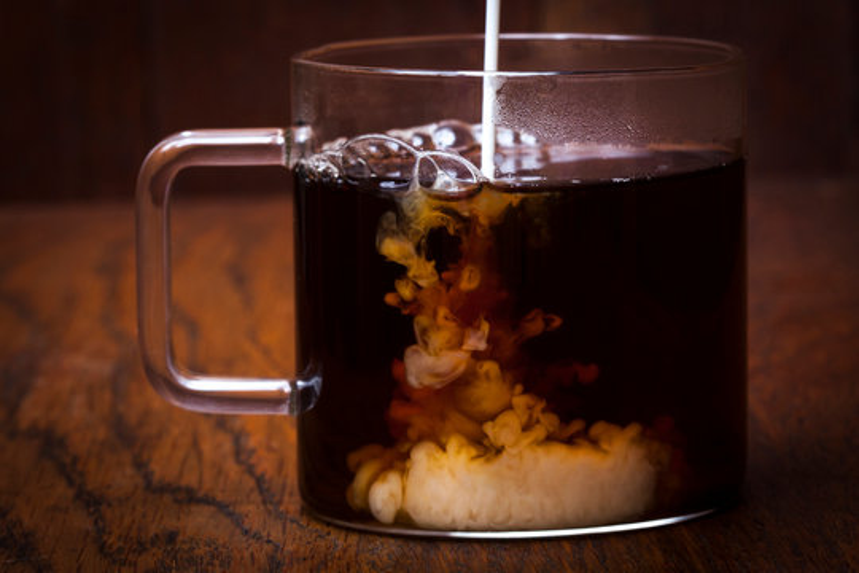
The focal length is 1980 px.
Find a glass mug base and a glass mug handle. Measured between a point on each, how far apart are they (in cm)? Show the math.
Glass mug base: pixel (509, 534), depth ≈ 35.5 cm
Glass mug handle: pixel (159, 274), depth ≈ 38.2 cm
Difference across the image ≈ 8.1 cm
Depth difference = 38.2 − 35.5 = 2.7 cm
Total distance = √(difference across the image² + depth difference²) = √(8.1² + 2.7²) = 8.5 cm
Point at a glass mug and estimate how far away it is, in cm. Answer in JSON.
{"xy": [500, 284], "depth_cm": 34.8}
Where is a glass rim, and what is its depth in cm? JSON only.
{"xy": [597, 38], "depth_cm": 38.8}
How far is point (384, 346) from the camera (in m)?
0.36
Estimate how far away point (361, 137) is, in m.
0.36
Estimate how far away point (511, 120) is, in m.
0.35
